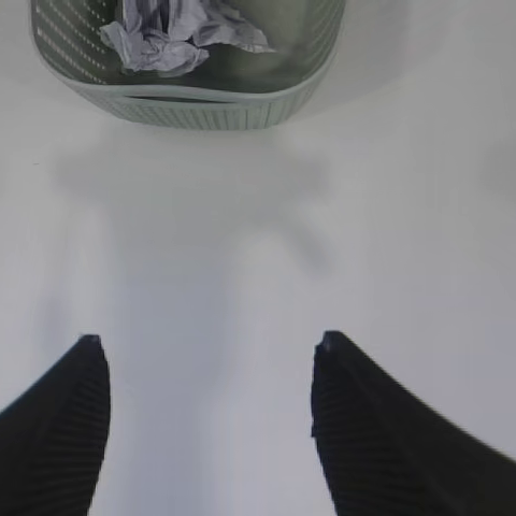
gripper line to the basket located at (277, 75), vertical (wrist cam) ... Up: 28mm.
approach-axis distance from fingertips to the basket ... 247mm.
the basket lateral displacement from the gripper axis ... Right: 50mm.
